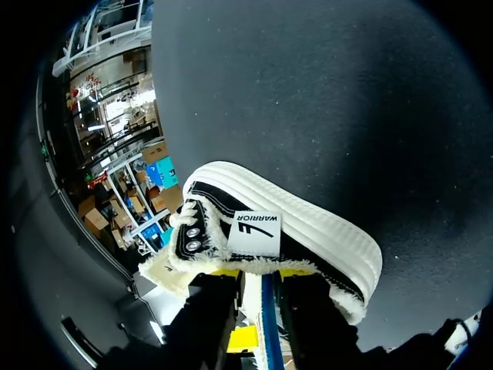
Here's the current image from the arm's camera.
Wider than 0.017 m? I mean the white label. Yes or no?
Yes

Range to the white label?
Looks like 0.106 m.

